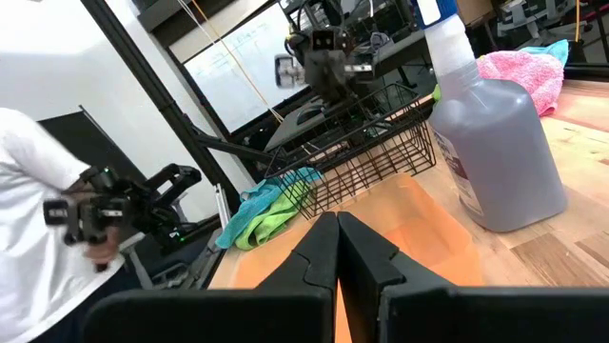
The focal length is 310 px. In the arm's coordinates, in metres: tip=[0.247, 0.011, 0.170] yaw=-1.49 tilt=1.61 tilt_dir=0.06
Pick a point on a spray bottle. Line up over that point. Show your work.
Spray bottle: at (495, 162)
Spot straight below the gripper: below the image
Offset right in the image ≈ 0.123 m
Offset up in the image ≈ 0.173 m
Image right, in the arm's axes = (cos(yaw), sin(yaw)) = (cos(-1.49), sin(-1.49)) = (0.081, -0.997)
Image up, in the arm's axes = (-sin(yaw), cos(yaw)) = (0.997, 0.081)
Move = offset right × image right + offset up × image up = 0.123 × (0.081, -0.997) + 0.173 × (0.997, 0.081) = (0.182, -0.109) m
Target = tip + move = (0.247, 0.011) + (0.182, -0.109) = (0.429, -0.098) m
Length of the move = √(0.182² + (-0.109)²) = 0.212 m
Lined up before the move (within 0.02 m)? 0.212 ≥ 0.02, so no
